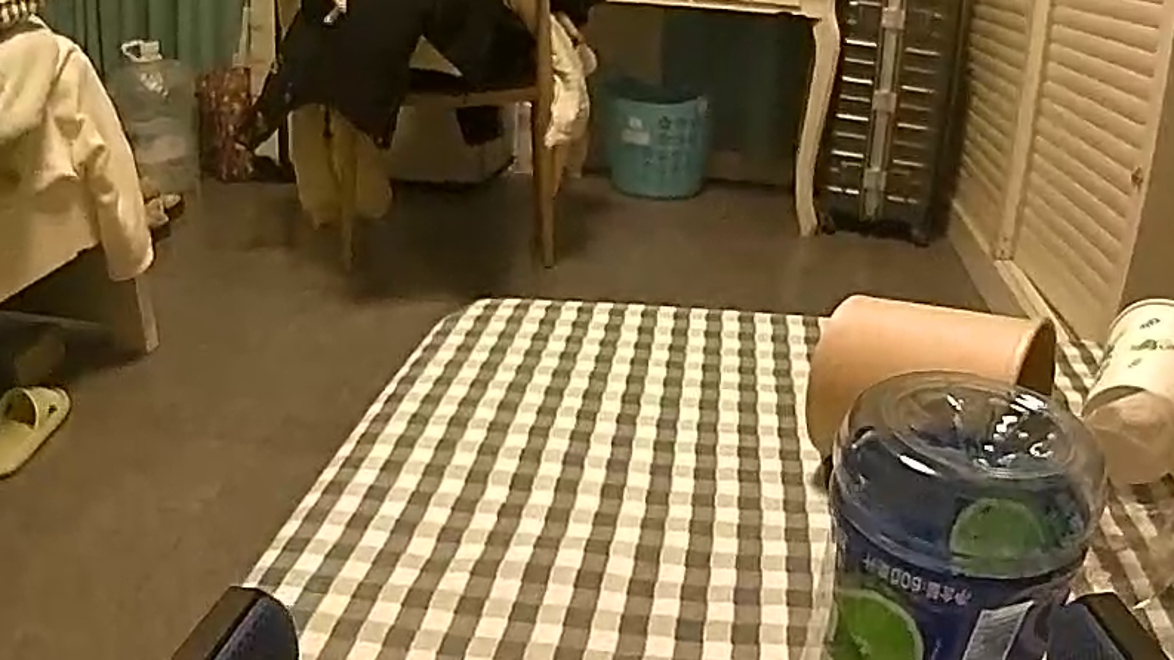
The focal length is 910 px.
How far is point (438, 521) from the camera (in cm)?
34.7
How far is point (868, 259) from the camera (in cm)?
226.3
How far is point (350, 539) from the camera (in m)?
0.328
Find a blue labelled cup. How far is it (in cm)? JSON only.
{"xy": [964, 490], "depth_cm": 20.3}
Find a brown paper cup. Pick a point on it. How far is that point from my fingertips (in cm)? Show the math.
Where the fingertips would meet: at (673, 575), depth ≈ 13.1 cm
Brown paper cup: at (872, 336), depth ≈ 36.1 cm
Forward = object depth - fingertip depth = 36.1 - 13.1 = 23.0 cm
Right of the fingertips ≈ 7.9 cm
Down from the fingertips ≈ -3.5 cm
Total distance = sqrt(forward^2 + right^2 + down^2) = sqrt(23.0^2 + 7.9^2 + (-3.5)^2) = 24.6 cm
